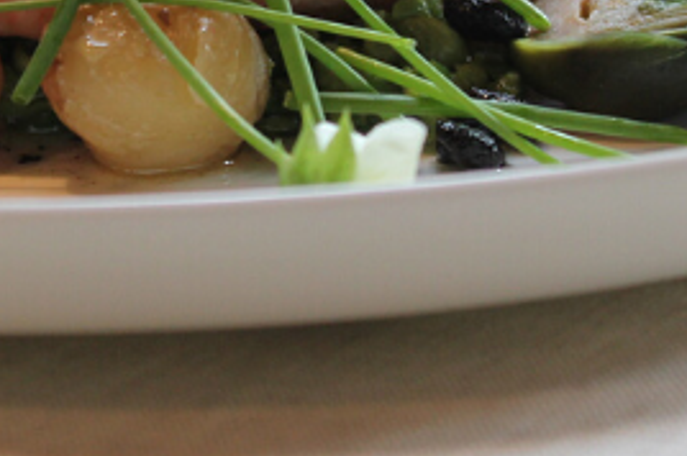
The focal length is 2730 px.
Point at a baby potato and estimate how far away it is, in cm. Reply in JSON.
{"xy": [152, 88], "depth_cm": 32.1}
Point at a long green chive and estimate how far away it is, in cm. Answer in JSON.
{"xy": [167, 3], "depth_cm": 33.0}
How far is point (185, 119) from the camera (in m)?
0.322
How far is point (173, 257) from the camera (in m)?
0.276
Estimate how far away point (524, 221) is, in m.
0.277
